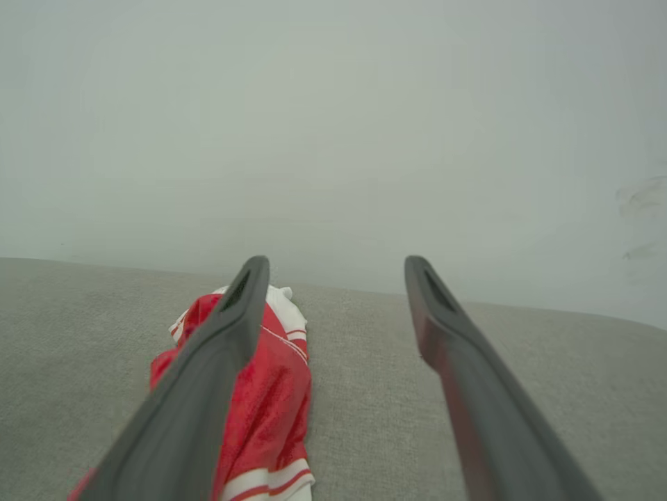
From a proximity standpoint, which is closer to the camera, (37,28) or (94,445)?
(94,445)

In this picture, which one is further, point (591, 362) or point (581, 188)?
point (581, 188)

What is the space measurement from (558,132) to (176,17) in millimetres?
611

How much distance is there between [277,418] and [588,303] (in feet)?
1.96

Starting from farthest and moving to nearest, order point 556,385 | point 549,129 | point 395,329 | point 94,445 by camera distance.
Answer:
point 549,129 > point 395,329 > point 556,385 > point 94,445

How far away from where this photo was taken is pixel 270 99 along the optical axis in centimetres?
54.1

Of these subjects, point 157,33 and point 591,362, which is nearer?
point 591,362

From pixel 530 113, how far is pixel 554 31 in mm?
107

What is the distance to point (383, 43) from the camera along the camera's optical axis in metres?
0.48

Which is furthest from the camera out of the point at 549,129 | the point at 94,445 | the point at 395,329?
the point at 549,129

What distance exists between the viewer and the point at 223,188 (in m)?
0.61

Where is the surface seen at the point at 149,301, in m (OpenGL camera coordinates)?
(-0.215, -0.060, -0.396)

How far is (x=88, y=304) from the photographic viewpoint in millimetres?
384

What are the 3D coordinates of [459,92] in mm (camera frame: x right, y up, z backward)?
(185, 231, -492)

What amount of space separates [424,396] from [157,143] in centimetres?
59.8

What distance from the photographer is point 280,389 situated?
217 millimetres

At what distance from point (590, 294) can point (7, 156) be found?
1153 millimetres

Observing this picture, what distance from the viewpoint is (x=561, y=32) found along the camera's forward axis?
443 mm

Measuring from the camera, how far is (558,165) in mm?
505

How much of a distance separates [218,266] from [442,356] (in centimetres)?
64.8

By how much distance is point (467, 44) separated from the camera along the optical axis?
18.41 inches

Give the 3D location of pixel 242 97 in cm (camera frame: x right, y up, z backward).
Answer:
(-14.7, 24.9, -54.7)

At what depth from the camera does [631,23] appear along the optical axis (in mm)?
424
